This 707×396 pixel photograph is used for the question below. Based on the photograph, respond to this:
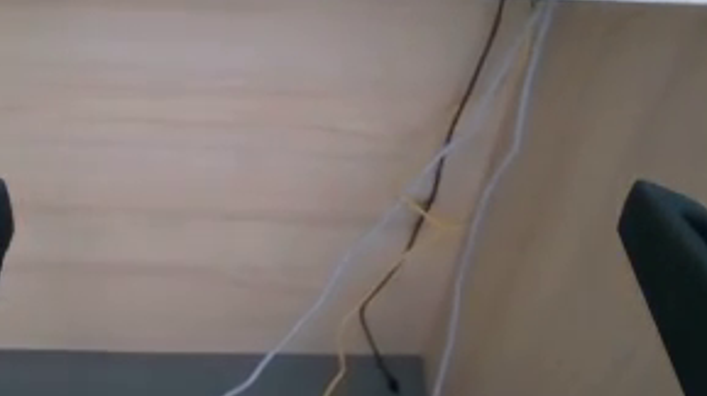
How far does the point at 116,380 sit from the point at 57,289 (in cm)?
17.3

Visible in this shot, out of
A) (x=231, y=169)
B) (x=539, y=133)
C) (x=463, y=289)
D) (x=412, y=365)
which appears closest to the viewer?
(x=539, y=133)

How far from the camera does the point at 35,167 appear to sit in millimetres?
997

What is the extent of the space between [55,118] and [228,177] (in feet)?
0.75

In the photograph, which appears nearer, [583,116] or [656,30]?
[656,30]

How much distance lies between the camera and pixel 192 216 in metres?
1.08

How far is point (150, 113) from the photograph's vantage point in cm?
96.2

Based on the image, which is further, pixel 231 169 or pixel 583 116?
pixel 231 169

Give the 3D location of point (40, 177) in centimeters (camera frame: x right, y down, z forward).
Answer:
(-40.6, -2.6, 100.8)

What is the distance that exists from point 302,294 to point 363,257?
0.12m

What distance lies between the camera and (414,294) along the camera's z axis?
1230 mm

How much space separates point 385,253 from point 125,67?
459 mm

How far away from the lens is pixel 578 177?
82.5cm

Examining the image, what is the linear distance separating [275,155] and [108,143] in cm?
20.9

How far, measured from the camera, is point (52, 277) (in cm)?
114.1

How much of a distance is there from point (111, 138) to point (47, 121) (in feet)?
0.26

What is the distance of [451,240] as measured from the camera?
1155 mm

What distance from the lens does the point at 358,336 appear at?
4.241ft

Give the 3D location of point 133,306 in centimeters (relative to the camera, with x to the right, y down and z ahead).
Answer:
(-33.8, 16.8, 120.0)

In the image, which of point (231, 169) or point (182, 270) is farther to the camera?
point (182, 270)

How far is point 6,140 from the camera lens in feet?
3.15

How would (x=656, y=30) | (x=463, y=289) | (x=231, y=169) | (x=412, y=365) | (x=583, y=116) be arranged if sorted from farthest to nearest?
(x=412, y=365), (x=463, y=289), (x=231, y=169), (x=583, y=116), (x=656, y=30)

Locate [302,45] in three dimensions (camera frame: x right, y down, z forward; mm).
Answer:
(-60, -171, 921)
